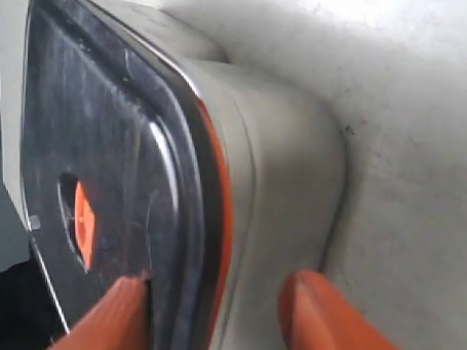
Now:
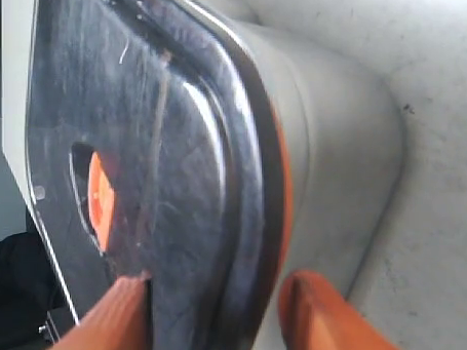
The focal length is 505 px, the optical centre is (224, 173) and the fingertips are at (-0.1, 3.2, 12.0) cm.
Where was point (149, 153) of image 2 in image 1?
[120, 180]
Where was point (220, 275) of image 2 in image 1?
[176, 282]
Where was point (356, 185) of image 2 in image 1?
[302, 198]
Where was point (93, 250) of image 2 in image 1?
[80, 269]
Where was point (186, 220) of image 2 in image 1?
[149, 236]
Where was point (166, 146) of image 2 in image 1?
[133, 173]
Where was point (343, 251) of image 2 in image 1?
[299, 259]
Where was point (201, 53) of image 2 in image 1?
[156, 95]
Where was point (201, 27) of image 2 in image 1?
[154, 72]
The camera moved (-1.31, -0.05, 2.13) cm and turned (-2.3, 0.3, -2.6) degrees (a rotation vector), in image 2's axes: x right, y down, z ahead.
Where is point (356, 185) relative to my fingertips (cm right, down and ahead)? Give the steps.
Match in image 1: (302, 198)
Lens distortion: small
With the camera's turn undone = (302, 198) rotated by (2.3, -0.3, 2.6) degrees = (298, 181)
Shift in x = 298 - 356 = -58 px
Pixels from centre = 298 - 224 = 74 px
Depth = (focal length * move right - pixels from centre * move ahead) / shift = (505 * (-1.31) - 74 * 2.13) / (-58) = (-661.55 - 157.62) / (-58) = -819.17 / (-58) = 14.1 cm
Right of the camera = (x - centre x) * depth / focal length = (356 - 224) * 14.1 / 505 = 3.7 cm
Down from the camera = (y - centre y) * depth / focal length = (185 - 173) * 14.1 / 505 = 0.3 cm
From the fingertips = (right, down, depth) - fingertips = (3.7, 0.3, 14.1) - (-0.1, 3.2, 12.0) = (3.8, -2.9, 2.1) cm
Between the fingers? no
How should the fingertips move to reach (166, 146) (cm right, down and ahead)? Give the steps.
Match in image 1: (133, 173)
Lens distortion: small
With the camera's turn undone = (133, 173) rotated by (2.3, -0.3, 2.6) degrees = (131, 149)
Shift in x = 131 - 166 = -35 px
Pixels from centre = 131 - 224 = -93 px
Depth = (focal length * move right - pixels from centre * move ahead) / shift = (505 * (-1.31) - (-93) * 2.13) / (-35) = (-661.55 - (-198.09)) / (-35) = -463.46 / (-35) = 13.2 cm
Right of the camera = (x - centre x) * depth / focal length = (166 - 224) * 13.2 / 505 = -1.5 cm
Down from the camera = (y - centre y) * depth / focal length = (146 - 173) * 13.2 / 505 = -0.7 cm
From the fingertips = (right, down, depth) - fingertips = (-1.5, -0.7, 13.2) - (-0.1, 3.2, 12.0) = (-1.4, -3.9, 1.2) cm
Between the fingers? no
